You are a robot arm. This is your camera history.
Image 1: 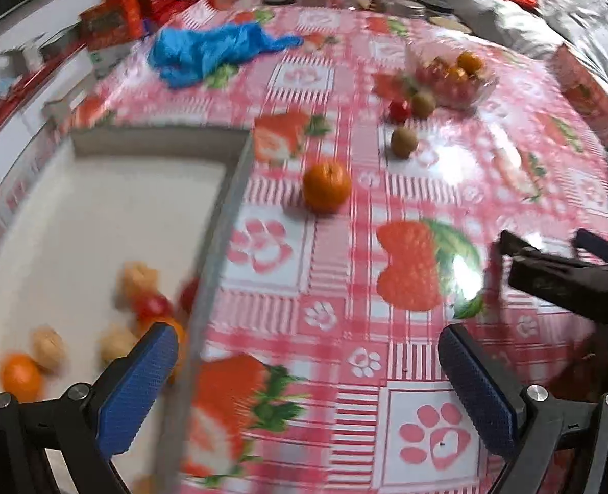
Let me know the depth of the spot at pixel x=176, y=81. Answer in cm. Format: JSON {"answer_cm": 33.4}
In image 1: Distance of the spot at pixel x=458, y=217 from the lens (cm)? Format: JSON {"answer_cm": 24.0}
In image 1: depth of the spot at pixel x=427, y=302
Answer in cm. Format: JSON {"answer_cm": 20.2}
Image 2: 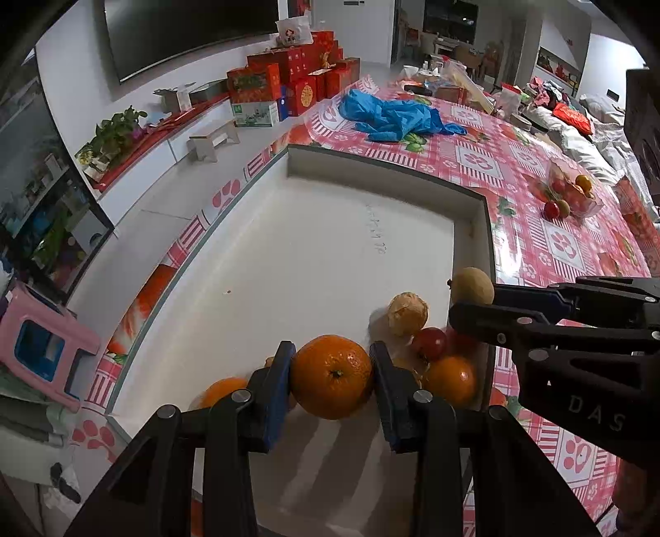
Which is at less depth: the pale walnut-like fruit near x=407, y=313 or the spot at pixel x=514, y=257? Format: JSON {"answer": "pale walnut-like fruit near x=407, y=313"}
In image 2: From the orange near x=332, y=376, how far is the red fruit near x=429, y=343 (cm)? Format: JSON {"answer_cm": 7.5}
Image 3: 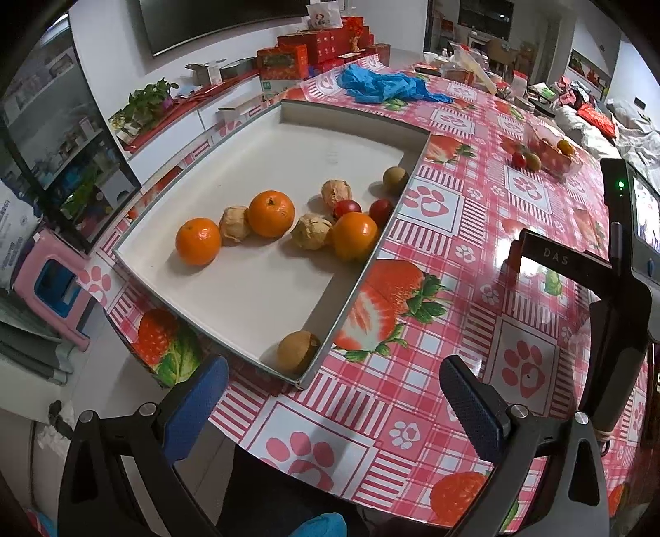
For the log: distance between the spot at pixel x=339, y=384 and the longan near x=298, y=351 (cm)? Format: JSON {"answer_cm": 3.8}
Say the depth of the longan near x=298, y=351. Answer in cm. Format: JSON {"answer_cm": 13.8}
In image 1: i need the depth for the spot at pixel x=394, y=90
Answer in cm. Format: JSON {"answer_cm": 34.0}
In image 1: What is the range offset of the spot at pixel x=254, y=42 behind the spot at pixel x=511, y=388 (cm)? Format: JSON {"answer_cm": 31.3}
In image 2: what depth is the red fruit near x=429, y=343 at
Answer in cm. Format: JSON {"answer_cm": 14.2}
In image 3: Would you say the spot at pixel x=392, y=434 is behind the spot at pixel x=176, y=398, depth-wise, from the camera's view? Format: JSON {"answer": true}
